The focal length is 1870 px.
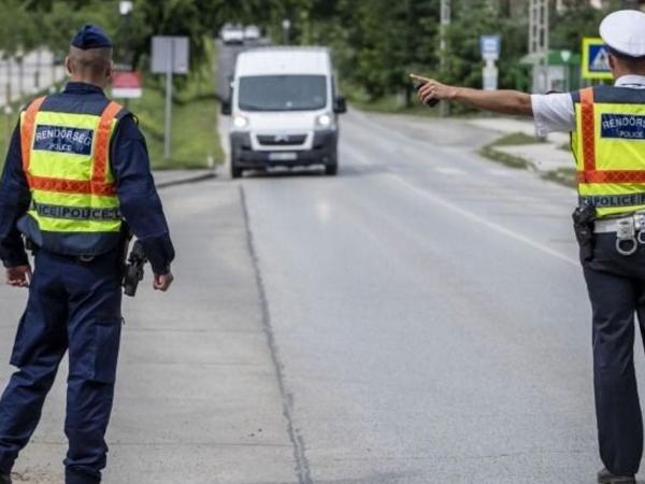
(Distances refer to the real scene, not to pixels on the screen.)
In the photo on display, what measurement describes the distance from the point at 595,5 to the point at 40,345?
5729 centimetres

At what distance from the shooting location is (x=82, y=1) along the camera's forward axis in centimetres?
6113

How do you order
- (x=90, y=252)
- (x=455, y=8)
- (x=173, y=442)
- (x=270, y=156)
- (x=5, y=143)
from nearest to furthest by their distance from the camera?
1. (x=90, y=252)
2. (x=173, y=442)
3. (x=270, y=156)
4. (x=5, y=143)
5. (x=455, y=8)

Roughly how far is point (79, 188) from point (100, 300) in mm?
428

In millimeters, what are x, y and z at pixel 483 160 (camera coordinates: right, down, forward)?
(4049, -2045, 47030)

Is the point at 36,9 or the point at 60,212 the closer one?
the point at 60,212

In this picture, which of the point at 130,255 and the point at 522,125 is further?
the point at 522,125

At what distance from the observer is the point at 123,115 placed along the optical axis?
700 centimetres

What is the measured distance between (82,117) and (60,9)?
51633 millimetres

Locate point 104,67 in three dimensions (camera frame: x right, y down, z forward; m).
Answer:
(-0.82, -0.66, 7.06)

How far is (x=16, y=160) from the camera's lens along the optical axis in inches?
281

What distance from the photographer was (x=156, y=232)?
697 cm

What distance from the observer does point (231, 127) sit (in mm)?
36969

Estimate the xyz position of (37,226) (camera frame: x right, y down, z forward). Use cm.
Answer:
(-108, -6, 709)

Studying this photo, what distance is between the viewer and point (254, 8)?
64938mm

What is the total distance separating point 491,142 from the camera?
183 ft

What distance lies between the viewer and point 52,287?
277 inches

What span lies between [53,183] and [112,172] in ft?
0.76

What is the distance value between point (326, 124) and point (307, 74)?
1.18 meters

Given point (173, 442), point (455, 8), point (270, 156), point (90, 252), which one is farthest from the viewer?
point (455, 8)

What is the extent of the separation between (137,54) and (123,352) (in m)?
49.8

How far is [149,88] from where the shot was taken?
76.8 metres

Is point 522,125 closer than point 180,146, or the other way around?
point 180,146
